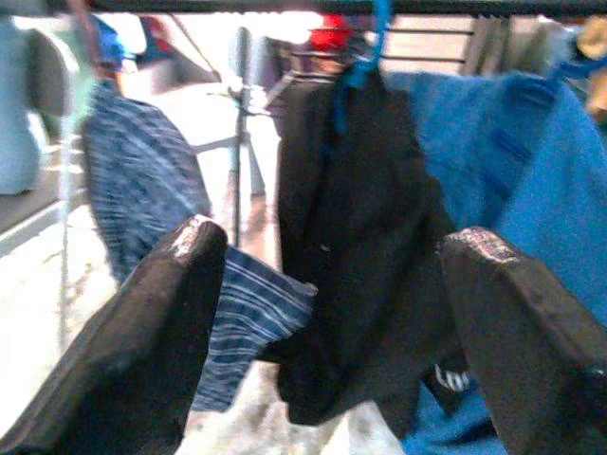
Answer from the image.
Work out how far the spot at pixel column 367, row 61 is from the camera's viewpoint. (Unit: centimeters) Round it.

About 28 cm.

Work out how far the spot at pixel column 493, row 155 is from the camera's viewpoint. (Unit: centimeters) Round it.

About 31 cm.

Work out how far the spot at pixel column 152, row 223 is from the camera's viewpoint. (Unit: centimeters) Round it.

About 31 cm.

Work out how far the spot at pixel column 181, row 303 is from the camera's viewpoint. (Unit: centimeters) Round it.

About 7 cm.

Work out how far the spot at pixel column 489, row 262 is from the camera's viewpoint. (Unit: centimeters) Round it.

About 8 cm.

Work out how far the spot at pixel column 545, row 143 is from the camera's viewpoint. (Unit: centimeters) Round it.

About 26 cm.

